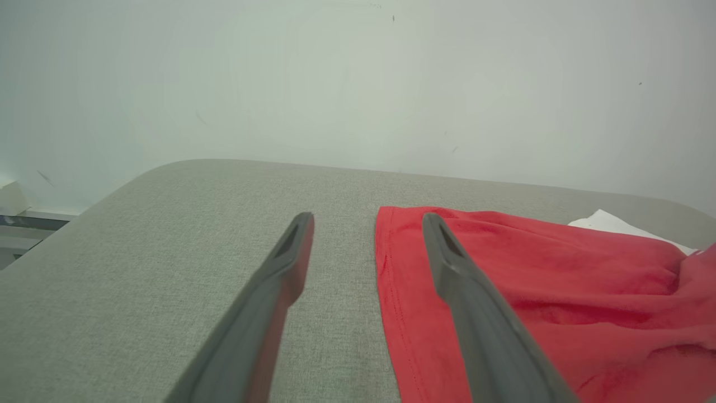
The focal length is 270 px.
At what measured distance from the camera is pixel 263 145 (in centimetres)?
63.3

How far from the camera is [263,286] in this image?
2.92 inches

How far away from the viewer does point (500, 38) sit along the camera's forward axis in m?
0.53

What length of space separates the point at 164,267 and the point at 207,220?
0.07 meters

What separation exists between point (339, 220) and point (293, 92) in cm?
39.3

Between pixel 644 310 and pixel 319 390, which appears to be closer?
pixel 319 390

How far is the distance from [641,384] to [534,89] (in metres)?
0.59

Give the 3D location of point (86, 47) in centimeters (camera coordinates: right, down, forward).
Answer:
(-57.1, -35.0, 52.2)

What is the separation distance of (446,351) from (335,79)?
21.45 inches

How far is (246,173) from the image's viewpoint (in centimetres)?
41.7

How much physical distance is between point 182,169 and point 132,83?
327 mm

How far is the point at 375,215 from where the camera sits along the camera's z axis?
329 mm

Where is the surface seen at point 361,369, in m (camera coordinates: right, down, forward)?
(0.002, 0.107, 0.184)

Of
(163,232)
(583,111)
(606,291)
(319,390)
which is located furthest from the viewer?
(583,111)

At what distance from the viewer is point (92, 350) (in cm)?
17.7

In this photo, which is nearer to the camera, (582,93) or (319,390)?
(319,390)

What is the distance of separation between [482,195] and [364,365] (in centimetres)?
32.5

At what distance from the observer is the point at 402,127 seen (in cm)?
61.6

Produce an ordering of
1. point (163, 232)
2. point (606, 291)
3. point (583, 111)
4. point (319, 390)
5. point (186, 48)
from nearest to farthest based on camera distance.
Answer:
point (319, 390) → point (606, 291) → point (163, 232) → point (186, 48) → point (583, 111)

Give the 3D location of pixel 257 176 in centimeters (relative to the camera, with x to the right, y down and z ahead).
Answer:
(-15.4, -5.6, 40.6)

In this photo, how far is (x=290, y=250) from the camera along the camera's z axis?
0.09 m

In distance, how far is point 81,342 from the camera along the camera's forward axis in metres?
0.18
